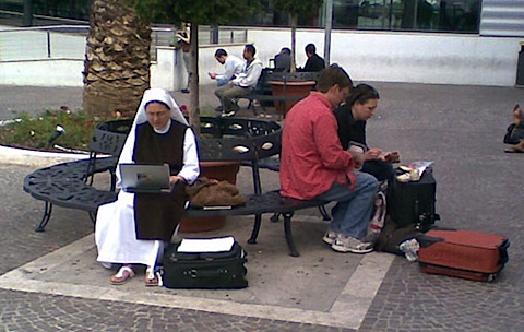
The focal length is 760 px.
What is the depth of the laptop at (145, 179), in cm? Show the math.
Edges: (120, 177), (170, 176)
Real size ~ 34.4 cm
Apparent size = sqrt((170 - 120)**2 + (177 - 176)**2) = 50 px
Depth = focal length * real size / apparent size = 760 * 34.4 / 50 = 522.9 cm
